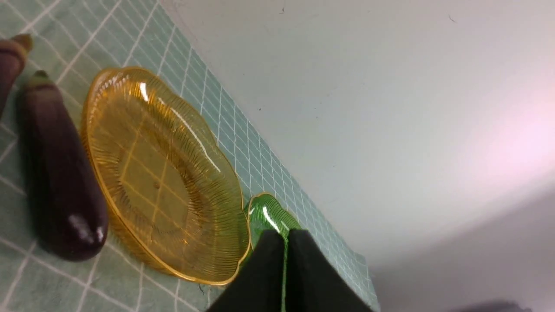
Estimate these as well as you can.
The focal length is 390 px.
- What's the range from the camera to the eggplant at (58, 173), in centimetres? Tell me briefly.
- From the lens, the eggplant at (58, 173) is about 26.4 cm away.
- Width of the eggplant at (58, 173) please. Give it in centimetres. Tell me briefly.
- In reality, the eggplant at (58, 173) is 4.5 cm wide.
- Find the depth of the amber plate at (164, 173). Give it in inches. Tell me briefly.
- The distance between the lens and the amber plate at (164, 173) is 17.7 in.
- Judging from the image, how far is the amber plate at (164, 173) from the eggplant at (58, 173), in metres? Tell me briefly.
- Between the amber plate at (164, 173) and the eggplant at (58, 173), the distance is 0.186 m.
